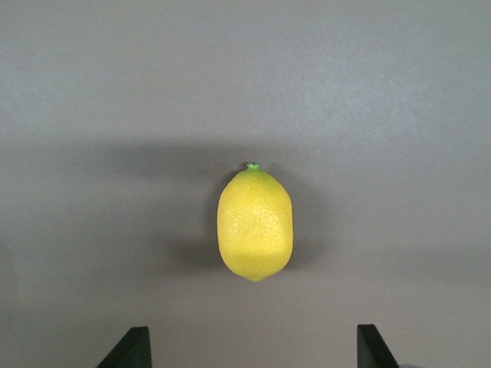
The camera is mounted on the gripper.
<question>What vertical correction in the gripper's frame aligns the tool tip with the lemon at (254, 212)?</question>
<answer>42 millimeters up</answer>
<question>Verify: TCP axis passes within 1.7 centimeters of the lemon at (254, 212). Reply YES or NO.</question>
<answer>NO</answer>
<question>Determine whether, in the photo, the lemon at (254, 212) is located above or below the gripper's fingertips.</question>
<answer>above</answer>
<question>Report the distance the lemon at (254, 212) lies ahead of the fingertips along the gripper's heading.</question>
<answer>~97 millimeters</answer>
